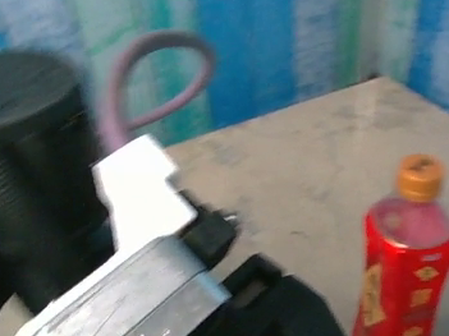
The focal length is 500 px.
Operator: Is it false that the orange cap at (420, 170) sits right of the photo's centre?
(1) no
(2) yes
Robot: 1
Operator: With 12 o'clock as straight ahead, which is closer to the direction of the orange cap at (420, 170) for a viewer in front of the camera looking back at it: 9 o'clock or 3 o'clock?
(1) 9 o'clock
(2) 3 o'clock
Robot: 1
